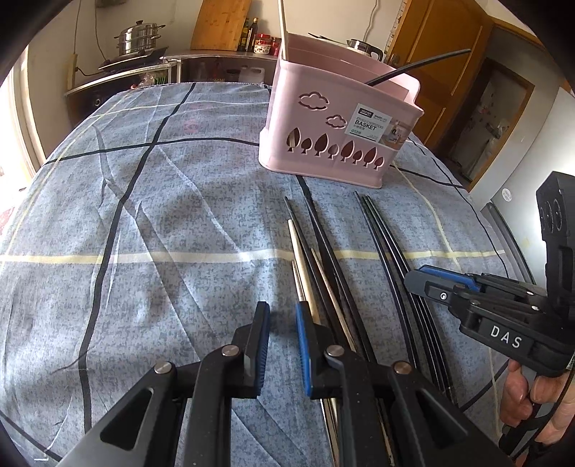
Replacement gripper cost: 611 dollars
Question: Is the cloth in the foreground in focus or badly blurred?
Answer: In focus

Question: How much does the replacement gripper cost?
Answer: 611 dollars

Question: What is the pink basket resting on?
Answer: The pink basket is resting on the cloth-covered table.

Question: the cloth-covered table near column 143, row 234 vs the pink divided basket near column 337, row 119, which is further away
Answer: The pink divided basket

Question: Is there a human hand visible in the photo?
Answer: Yes, at the right edge

Question: Quick one: depth of the surface at column 379, row 197 (cm)?
Answer: About 22.2 cm

